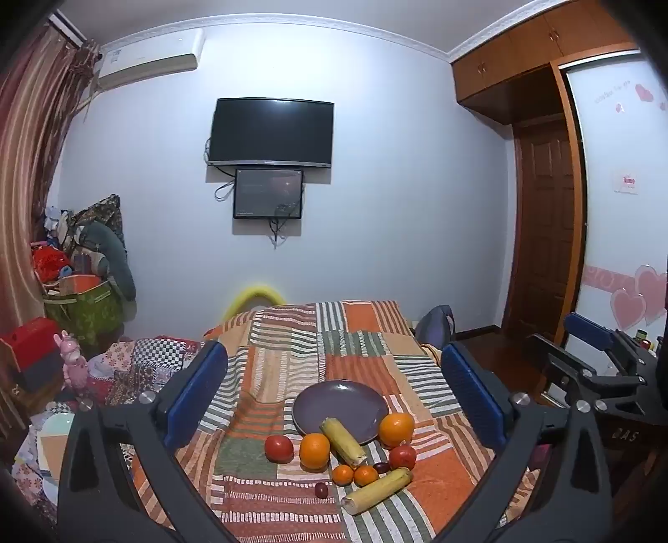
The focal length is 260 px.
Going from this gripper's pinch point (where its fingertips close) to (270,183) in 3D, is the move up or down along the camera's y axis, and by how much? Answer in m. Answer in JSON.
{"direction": "up", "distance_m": 0.514}

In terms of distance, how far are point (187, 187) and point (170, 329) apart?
3.022 feet

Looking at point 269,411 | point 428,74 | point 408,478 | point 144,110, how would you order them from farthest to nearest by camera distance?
point 428,74 > point 144,110 > point 269,411 > point 408,478

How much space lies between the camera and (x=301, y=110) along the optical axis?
1.31 m

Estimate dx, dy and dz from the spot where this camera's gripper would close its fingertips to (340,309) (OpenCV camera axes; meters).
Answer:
(0.023, 0.111, 0.786)

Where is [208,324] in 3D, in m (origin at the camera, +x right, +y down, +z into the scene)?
(-0.808, 0.356, 1.478)

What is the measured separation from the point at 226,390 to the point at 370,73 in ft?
6.49

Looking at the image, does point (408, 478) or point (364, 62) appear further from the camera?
point (364, 62)

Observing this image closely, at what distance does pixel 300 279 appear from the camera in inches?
62.35

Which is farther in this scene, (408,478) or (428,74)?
(428,74)

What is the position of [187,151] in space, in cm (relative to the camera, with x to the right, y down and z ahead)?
(-89.2, -71.3, 125.3)

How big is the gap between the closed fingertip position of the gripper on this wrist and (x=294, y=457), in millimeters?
366

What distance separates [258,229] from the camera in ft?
4.79

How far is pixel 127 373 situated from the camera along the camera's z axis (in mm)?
669

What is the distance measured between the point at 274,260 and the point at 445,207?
4.194 ft

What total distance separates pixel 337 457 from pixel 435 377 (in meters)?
0.35

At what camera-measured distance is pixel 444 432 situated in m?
0.39

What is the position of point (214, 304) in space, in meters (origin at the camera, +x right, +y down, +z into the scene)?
(-0.750, 0.221, 1.469)

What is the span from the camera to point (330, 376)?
1.957 ft

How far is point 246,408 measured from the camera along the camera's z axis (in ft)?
1.47

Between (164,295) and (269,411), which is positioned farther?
(164,295)

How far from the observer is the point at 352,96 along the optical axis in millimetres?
1434

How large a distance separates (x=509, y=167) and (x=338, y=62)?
1.76 metres

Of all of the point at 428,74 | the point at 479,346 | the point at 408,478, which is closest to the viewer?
the point at 408,478

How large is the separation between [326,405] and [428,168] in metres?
1.70

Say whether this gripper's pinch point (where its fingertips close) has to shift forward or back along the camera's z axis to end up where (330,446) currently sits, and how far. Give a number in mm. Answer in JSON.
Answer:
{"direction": "forward", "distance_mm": 237}

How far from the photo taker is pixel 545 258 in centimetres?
155.9
